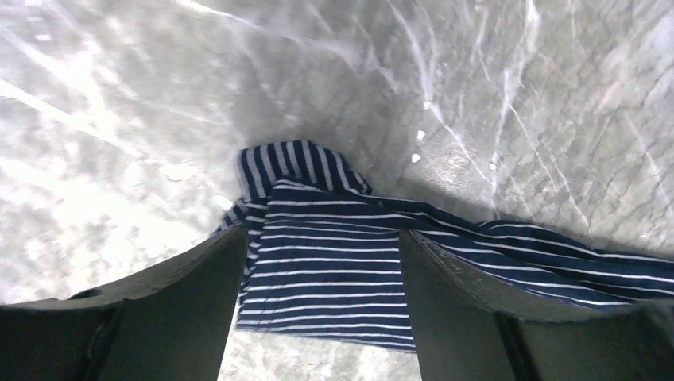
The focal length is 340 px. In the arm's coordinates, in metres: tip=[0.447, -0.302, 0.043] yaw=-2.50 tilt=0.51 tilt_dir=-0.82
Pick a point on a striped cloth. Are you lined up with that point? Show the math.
Striped cloth: at (321, 283)
Where the gripper would land: (325, 215)
Error right in the image ≈ -0.002 m
Error up in the image ≈ -0.040 m
Image right, in the arm's axes = (cos(yaw), sin(yaw)) = (cos(-2.50), sin(-2.50)) = (-0.801, -0.598)
Image up, in the arm's axes = (-sin(yaw), cos(yaw)) = (0.598, -0.801)
Move = error right * image right + error up * image up = -0.002 * (-0.801, -0.598) + (-0.040) * (0.598, -0.801) = (-0.022, 0.033) m
New position = tip + move = (0.447, -0.302) + (-0.022, 0.033) = (0.425, -0.269) m
Length of the move = sqrt((-0.022)^2 + 0.033^2) = 0.040 m
Lined up (within 0.02 m)? 0.040 >= 0.02, so no
